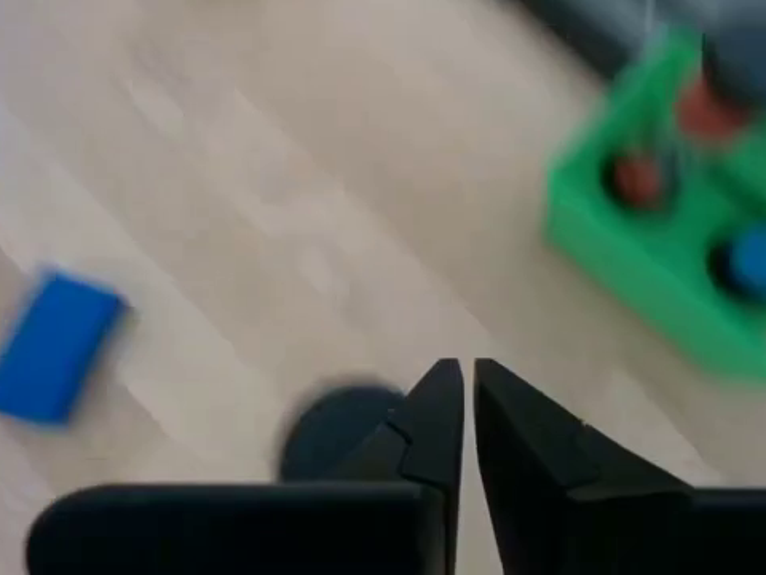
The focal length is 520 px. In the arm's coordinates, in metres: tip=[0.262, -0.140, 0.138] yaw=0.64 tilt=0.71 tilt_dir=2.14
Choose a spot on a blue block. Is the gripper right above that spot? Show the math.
Blue block: pixel (39, 369)
Spot straight below the gripper: (420, 436)
Error right in the image ≈ -0.166 m
Error up in the image ≈ 0.024 m
Image right, in the arm's axes = (cos(yaw), sin(yaw)) = (cos(0.64), sin(0.64)) = (0.802, 0.597)
Image up, in the arm's axes = (-sin(yaw), cos(yaw)) = (-0.597, 0.802)
Move = error right · image right + error up · image up = -0.166 · (0.802, 0.597) + 0.024 · (-0.597, 0.802) = (-0.147, -0.080) m
New position = tip + move = (0.262, -0.140) + (-0.147, -0.080) = (0.115, -0.220) m
Distance to move = √((-0.147)² + (-0.080)²) = 0.167 m
Lined up (within 0.02 m)? 0.167 ≥ 0.02, so no
